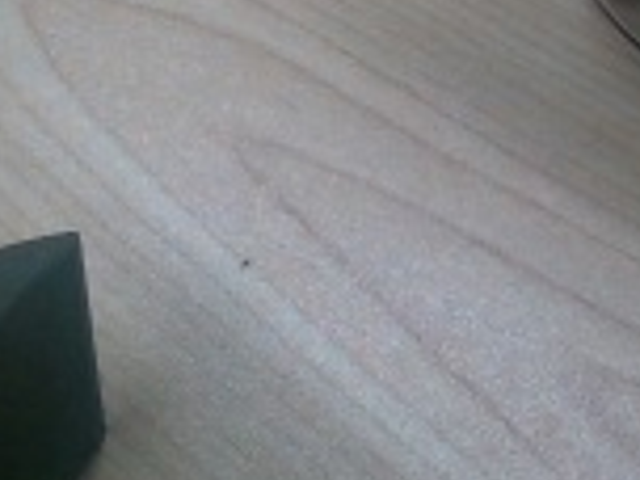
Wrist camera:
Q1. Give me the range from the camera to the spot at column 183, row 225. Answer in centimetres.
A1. Close to 10.5 cm.

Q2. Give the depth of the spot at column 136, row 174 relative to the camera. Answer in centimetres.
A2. Estimated at 10.8 cm.

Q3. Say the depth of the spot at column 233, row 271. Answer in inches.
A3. Roughly 4.0 in from the viewpoint.

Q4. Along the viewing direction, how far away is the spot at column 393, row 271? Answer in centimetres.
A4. The camera is 9.9 cm from the spot at column 393, row 271.

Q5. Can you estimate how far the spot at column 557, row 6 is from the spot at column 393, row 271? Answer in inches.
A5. Roughly 1.6 in.

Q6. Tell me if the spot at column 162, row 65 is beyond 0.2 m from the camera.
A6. nope

